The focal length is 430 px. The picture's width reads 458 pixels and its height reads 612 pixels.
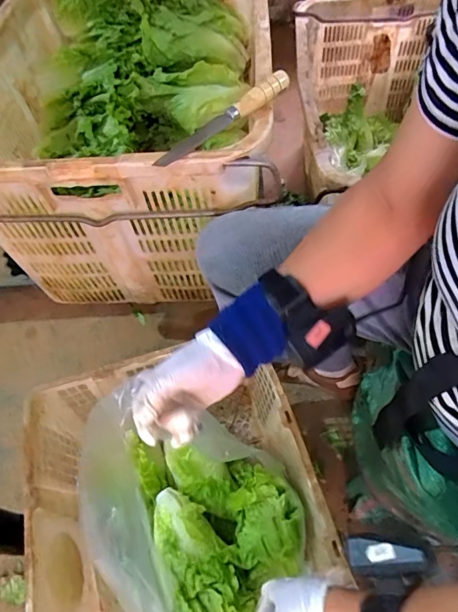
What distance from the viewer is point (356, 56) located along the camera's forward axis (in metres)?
1.131

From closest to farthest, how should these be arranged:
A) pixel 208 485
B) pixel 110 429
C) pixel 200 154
1. pixel 200 154
2. pixel 110 429
3. pixel 208 485

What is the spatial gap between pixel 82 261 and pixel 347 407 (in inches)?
21.70

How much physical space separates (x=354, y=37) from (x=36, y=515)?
123.5 centimetres

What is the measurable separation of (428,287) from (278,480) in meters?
0.305

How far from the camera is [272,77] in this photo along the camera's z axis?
0.523 metres

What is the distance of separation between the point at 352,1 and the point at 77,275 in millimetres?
937

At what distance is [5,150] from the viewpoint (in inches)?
28.92

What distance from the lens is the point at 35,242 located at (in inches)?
25.77

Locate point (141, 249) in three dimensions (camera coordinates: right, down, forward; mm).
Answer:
(-135, -87, 661)

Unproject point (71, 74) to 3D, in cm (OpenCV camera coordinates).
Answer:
(-29.8, -44.0, 81.0)

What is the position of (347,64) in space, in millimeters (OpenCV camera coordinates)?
(320, -650, 1141)

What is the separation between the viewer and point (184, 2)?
2.898 feet

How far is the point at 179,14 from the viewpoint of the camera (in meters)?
0.858

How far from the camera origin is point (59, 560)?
1.798 ft

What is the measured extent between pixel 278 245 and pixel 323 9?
0.828 meters

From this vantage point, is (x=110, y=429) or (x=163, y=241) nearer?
(x=110, y=429)

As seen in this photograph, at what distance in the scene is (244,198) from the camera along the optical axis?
22.82 inches

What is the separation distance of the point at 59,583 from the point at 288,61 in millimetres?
1805

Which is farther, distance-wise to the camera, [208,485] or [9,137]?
[9,137]

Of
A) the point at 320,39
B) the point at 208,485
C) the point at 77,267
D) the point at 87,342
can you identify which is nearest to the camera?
the point at 208,485

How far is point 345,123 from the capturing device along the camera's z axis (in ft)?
3.313
